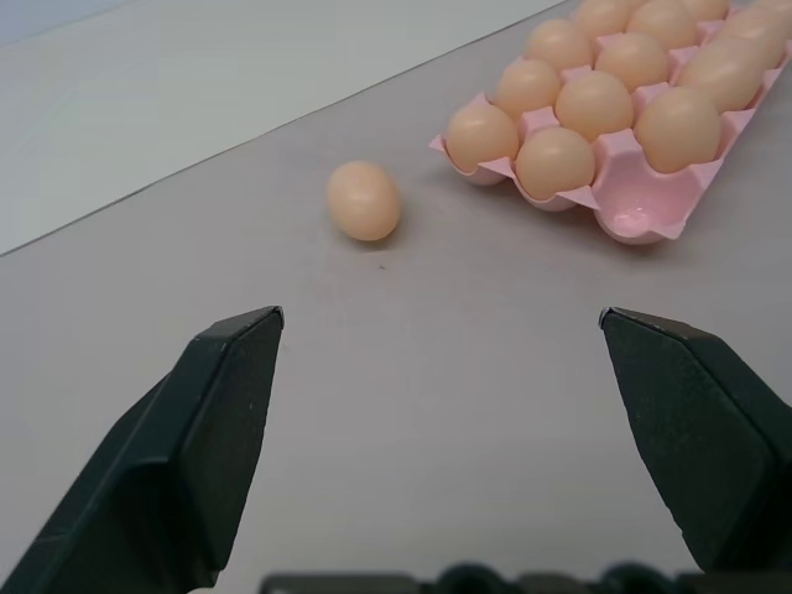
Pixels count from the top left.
### Set the gripper width for the loose egg at (364, 199): how wide is it, in mm? Number only.
39

### What depth does the camera see the loose egg at (364, 199) at, in mm? Number only.
249

